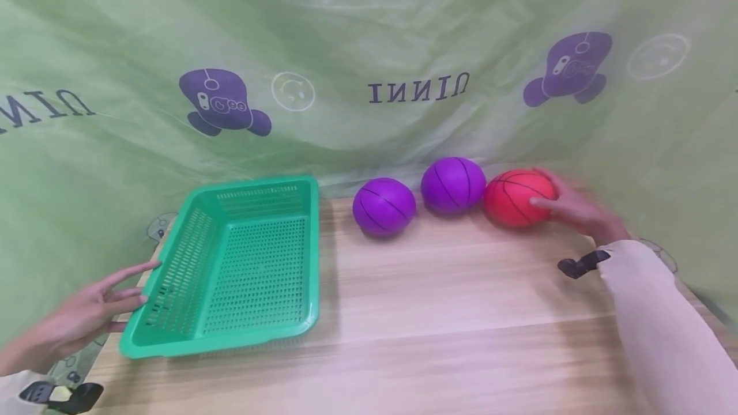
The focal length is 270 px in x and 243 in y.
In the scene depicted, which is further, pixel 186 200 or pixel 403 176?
pixel 403 176

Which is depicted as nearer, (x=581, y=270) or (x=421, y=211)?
(x=581, y=270)

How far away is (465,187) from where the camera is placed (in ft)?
1.711

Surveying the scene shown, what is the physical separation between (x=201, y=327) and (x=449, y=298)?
433 millimetres

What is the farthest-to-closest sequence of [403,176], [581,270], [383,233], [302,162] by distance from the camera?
[403,176], [302,162], [383,233], [581,270]

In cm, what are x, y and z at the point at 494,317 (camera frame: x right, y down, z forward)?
(20.9, 20.4, 44.9)

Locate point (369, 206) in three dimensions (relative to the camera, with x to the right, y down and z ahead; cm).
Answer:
(-0.2, -0.3, 50.7)

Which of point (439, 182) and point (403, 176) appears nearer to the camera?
point (439, 182)

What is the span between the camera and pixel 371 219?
0.511 metres

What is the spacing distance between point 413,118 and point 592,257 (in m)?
0.383

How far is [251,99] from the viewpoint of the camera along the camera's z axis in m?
0.460

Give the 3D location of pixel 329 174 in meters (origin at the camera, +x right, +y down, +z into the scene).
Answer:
(-0.094, -0.086, 0.625)

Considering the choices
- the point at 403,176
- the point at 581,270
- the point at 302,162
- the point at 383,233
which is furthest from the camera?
the point at 403,176

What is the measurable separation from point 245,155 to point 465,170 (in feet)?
1.468

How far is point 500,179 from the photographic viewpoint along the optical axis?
530mm

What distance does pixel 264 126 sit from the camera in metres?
0.494

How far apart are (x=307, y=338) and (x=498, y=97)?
0.604m

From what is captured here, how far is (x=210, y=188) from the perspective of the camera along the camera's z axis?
1.854 feet

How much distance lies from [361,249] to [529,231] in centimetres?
35.1

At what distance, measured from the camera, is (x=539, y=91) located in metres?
0.519

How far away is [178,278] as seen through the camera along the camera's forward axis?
0.459 metres

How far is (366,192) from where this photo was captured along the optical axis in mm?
520

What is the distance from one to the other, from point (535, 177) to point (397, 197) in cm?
26.3
